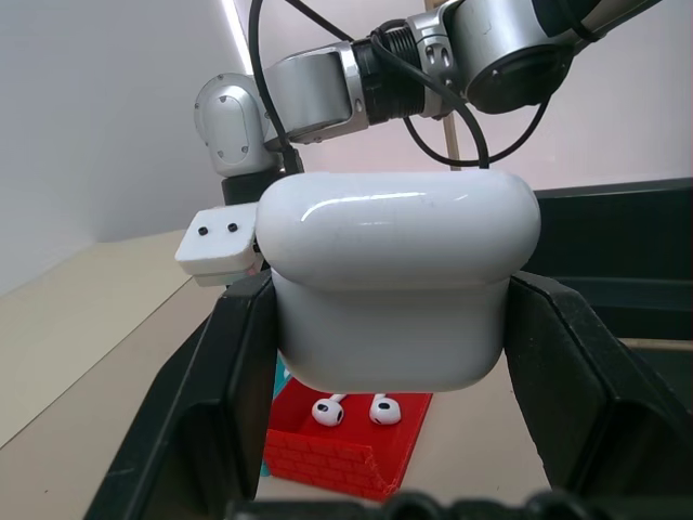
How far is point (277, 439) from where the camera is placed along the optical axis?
217mm

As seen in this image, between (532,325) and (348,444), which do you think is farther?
(348,444)

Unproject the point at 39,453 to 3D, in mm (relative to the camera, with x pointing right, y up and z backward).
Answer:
(-222, -138, -304)

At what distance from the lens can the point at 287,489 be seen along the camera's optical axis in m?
0.223

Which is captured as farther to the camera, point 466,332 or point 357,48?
point 357,48

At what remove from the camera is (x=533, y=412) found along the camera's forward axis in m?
0.079

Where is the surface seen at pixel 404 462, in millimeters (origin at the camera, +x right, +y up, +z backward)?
(29, -101, -215)

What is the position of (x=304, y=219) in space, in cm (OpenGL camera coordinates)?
(-0.7, 0.7, -7.3)

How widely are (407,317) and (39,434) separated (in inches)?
14.45

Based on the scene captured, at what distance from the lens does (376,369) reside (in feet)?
0.299

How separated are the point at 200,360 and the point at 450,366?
50 mm

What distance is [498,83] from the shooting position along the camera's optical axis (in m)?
0.259

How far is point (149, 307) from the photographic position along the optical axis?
20.09 inches

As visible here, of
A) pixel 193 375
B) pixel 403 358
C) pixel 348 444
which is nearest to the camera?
pixel 193 375

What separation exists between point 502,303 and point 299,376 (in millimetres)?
47

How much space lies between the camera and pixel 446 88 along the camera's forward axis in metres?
0.270

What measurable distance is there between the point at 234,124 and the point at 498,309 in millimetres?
228

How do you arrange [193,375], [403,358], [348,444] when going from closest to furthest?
[193,375], [403,358], [348,444]

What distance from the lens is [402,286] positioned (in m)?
0.078

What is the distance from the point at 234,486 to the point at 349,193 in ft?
0.172

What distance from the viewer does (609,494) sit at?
6.4 centimetres

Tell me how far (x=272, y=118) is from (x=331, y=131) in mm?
38

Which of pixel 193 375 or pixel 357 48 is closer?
pixel 193 375
